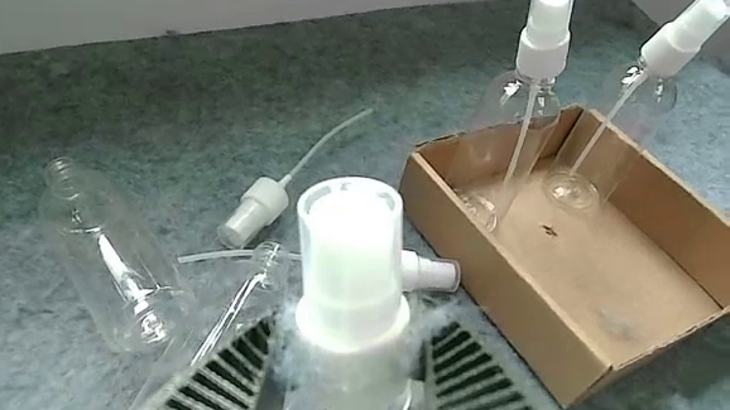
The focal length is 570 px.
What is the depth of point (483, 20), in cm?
55.7
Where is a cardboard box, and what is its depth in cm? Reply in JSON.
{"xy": [591, 294], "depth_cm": 33.7}
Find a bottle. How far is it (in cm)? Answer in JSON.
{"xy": [493, 164], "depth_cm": 32.3}
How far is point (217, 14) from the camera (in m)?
0.454
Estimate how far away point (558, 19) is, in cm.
25.8
